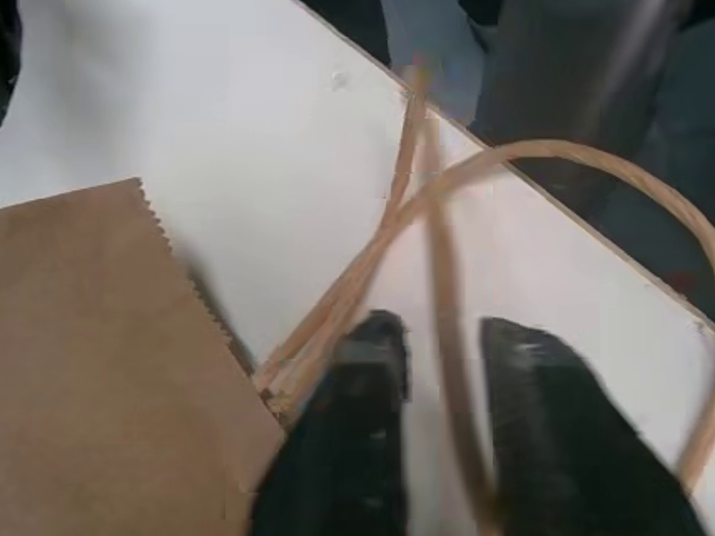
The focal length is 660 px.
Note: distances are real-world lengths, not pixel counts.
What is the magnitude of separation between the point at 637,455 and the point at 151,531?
3.10 inches

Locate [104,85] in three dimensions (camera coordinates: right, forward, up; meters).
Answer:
(-0.087, 0.230, 0.063)

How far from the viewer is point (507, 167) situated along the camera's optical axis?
0.519ft

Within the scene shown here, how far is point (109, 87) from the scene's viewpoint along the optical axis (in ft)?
0.75

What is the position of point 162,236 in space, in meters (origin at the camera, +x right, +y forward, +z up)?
(-0.044, 0.150, 0.007)

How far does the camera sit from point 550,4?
322 mm

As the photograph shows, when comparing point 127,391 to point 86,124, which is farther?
point 86,124

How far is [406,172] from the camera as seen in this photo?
0.550ft

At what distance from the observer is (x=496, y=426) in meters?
0.08

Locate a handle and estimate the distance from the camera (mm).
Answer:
(435,254), 156 mm

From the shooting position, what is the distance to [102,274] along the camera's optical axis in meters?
0.14

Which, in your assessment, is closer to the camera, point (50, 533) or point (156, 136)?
point (50, 533)

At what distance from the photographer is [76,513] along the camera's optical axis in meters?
0.11

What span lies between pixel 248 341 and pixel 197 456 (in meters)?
0.05

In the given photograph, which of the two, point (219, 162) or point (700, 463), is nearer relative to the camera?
point (700, 463)

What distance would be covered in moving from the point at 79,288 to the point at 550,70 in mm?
283

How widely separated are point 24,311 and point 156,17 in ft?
0.48

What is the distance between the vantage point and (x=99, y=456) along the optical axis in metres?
0.12
